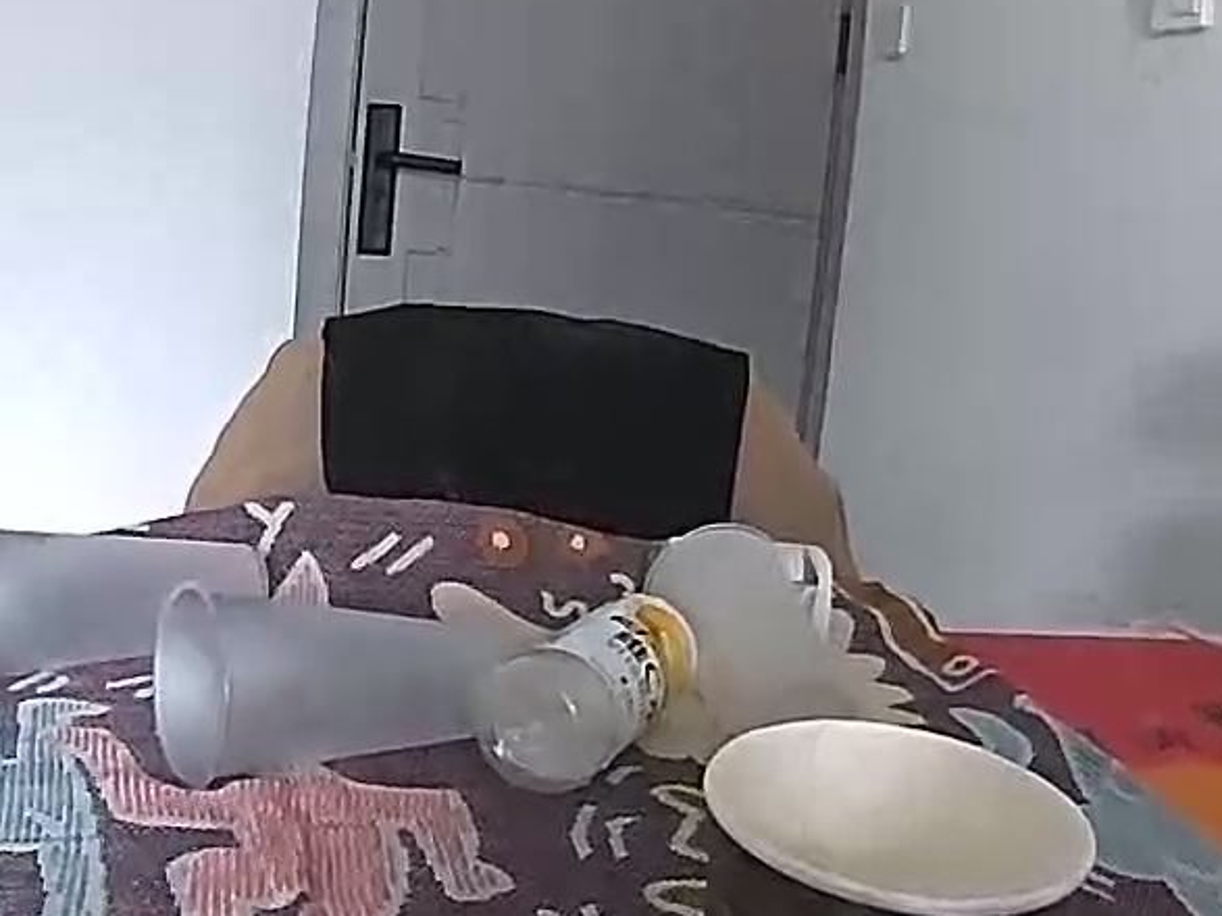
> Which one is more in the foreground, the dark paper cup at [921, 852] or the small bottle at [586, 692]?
the dark paper cup
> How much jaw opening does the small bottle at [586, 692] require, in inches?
about 2.3 in
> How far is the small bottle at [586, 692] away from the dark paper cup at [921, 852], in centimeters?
about 27.1 cm
